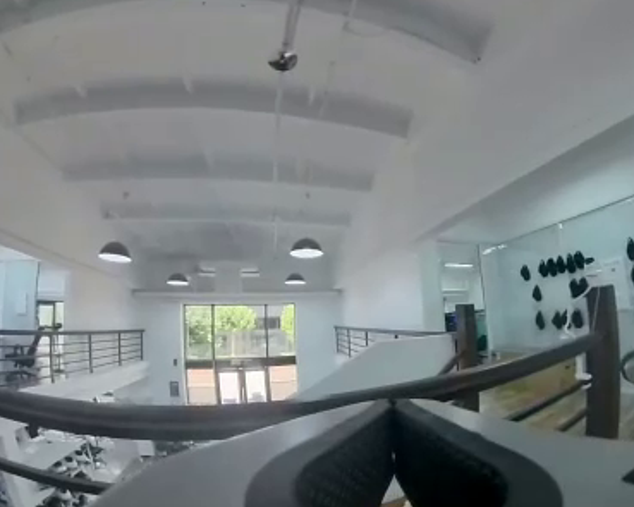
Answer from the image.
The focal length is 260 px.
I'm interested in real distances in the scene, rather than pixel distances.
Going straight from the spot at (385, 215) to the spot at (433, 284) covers 4.5 ft.
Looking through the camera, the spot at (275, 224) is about 18.5 ft away.
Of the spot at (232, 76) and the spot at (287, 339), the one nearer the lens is the spot at (232, 76).
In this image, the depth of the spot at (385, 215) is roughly 13.4 ft.
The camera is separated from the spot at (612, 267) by 5.9 ft.
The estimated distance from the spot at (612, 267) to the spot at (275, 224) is 19.0 ft.
